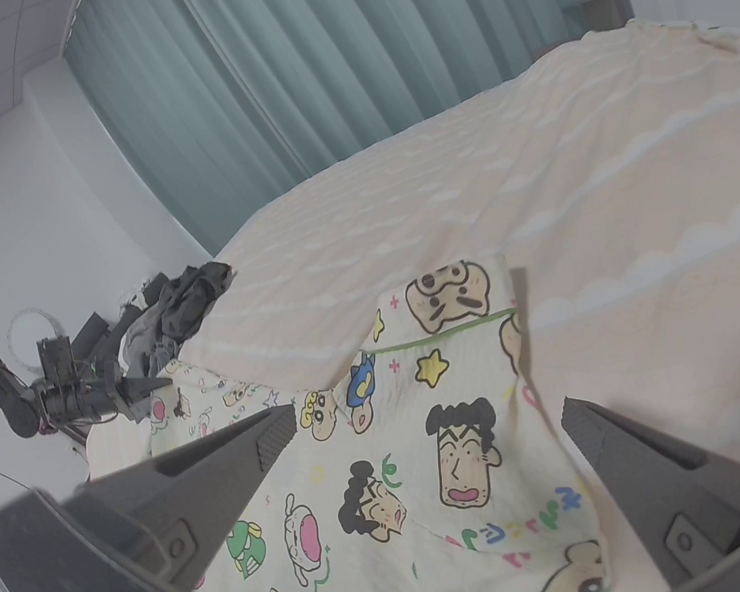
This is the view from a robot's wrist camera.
- I need to know which is nearer the camera, the spot at (544, 487) or the spot at (432, 368).
- The spot at (544, 487) is in front.
- What depth would a depth sensor at the camera report for the spot at (319, 521)? [centimeters]
- Somewhere near 17 cm.
- Depth check: which is nearer the camera, the spot at (204, 163) or the spot at (458, 121)?
- I'd say the spot at (458, 121).
- how far apart the spot at (428, 197) and the spot at (544, 487)
[centimeters]
- Estimated: 37 cm.
- What distance is the spot at (428, 197) from the camera at? [centimeters]
- The depth is 39 cm.
